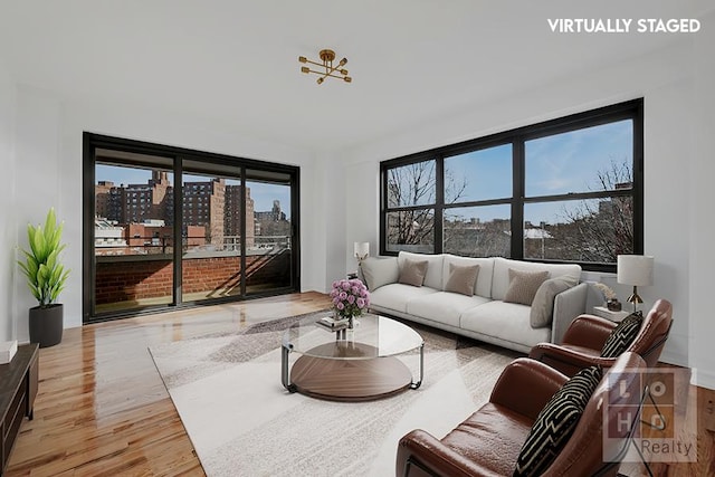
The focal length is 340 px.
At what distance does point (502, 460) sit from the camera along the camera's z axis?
46.9 inches

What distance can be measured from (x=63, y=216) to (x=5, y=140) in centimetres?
101

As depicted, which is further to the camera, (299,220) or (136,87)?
(299,220)

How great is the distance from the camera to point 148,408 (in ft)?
7.57

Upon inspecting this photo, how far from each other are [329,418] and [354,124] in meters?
4.00

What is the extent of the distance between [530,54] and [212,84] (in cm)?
314

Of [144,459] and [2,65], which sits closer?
[144,459]

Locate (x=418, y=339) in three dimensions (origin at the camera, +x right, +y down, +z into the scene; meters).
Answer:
(0.48, 0.80, 2.69)

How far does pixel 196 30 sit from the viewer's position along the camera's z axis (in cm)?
266

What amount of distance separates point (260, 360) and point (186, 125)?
3.61 m

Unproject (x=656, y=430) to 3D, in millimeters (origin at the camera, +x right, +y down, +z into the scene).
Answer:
(1806, 1161, 2045)

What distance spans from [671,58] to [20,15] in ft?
17.1

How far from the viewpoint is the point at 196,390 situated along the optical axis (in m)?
2.54

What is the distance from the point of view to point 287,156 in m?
6.09

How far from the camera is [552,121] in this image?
153 inches

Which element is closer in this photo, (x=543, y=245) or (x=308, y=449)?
(x=308, y=449)

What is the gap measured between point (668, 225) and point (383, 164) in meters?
3.96

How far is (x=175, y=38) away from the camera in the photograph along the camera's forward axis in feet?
9.05

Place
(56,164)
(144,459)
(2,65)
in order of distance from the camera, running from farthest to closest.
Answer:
1. (56,164)
2. (2,65)
3. (144,459)

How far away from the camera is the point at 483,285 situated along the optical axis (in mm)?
4035

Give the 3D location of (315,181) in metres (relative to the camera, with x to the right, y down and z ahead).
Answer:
(-0.81, -1.10, 6.53)

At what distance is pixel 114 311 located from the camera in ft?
15.1

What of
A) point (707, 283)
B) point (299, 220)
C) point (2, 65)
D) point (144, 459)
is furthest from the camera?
point (299, 220)
